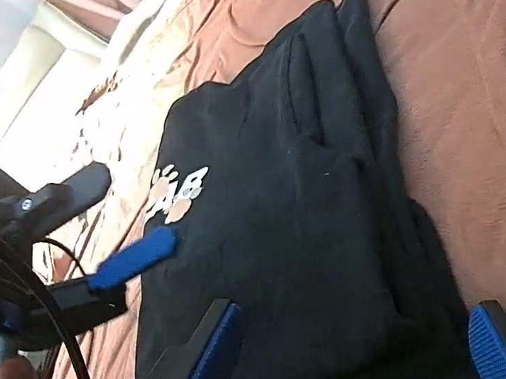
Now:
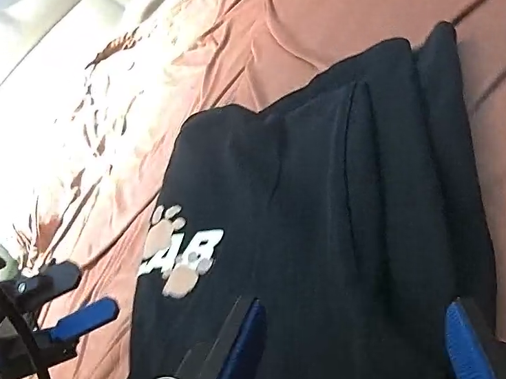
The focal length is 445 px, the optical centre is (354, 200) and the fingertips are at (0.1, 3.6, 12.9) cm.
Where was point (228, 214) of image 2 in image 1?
[210, 155]
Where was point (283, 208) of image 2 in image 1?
[250, 133]
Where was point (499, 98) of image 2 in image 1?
[394, 14]
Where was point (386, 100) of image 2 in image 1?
[315, 42]
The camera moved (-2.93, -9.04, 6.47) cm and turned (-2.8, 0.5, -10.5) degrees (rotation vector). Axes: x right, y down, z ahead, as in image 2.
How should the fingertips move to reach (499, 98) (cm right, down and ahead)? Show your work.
Same point in image 1: (394, 14)
Lens distortion: too large to triangulate
Depth ~ 25.4 cm
Right of the camera ~ 8.8 cm
Down from the camera ~ -6.2 cm
Offset = (right, down, depth) - fingertips = (8.8, -6.2, 25.4) - (0.1, 3.6, 12.9) = (8.7, -9.8, 12.5) cm
Between the fingers? no
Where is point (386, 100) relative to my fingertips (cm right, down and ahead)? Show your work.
Same point in image 1: (315, 42)
Lens distortion: too large to triangulate
Depth ~ 28.1 cm
Right of the camera = (x - centre x) * depth / focal length = (386 - 354) * 28.1 / 445 = 2.0 cm
Down from the camera = (y - centre y) * depth / focal length = (100 - 200) * 28.1 / 445 = -6.3 cm
Offset = (right, down, depth) - fingertips = (2.0, -6.3, 28.1) - (0.1, 3.6, 12.9) = (1.9, -9.9, 15.2) cm
Between the fingers? no
